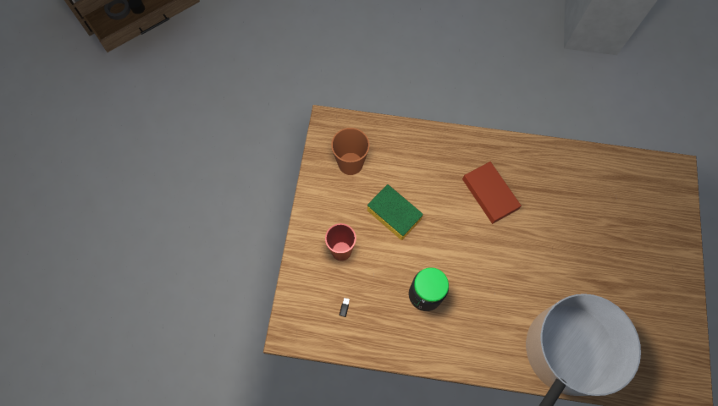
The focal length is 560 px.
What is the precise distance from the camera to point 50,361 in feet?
6.988

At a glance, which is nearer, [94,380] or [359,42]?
[94,380]

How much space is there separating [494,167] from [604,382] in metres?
0.533

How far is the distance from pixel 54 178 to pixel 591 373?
2196mm

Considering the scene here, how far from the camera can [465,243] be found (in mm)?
1322

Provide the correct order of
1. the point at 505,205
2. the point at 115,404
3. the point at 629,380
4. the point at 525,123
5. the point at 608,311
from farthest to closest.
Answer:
the point at 525,123, the point at 115,404, the point at 505,205, the point at 608,311, the point at 629,380

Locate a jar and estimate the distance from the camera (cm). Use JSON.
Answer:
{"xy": [428, 289], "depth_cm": 116.7}

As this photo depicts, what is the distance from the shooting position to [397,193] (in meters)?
1.321

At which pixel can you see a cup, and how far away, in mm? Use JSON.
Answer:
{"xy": [340, 241], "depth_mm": 1311}

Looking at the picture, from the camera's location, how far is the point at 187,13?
105.96 inches

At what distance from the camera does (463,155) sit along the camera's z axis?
1.401 m

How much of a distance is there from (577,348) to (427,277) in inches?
14.99

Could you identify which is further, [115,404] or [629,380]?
[115,404]

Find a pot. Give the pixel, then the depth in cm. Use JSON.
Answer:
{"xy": [582, 348], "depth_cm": 123.6}

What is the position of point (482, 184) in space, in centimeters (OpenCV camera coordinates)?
(29.4, -4.3, 134.3)

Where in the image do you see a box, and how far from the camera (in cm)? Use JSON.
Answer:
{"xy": [491, 192], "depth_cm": 133.6}

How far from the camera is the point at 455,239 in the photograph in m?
1.325

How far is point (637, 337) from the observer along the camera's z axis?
113.7 cm

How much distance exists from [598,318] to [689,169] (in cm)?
46.6

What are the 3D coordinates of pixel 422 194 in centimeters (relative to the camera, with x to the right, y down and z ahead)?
(15.3, -1.9, 136.3)

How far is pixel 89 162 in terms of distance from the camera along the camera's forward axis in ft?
7.929
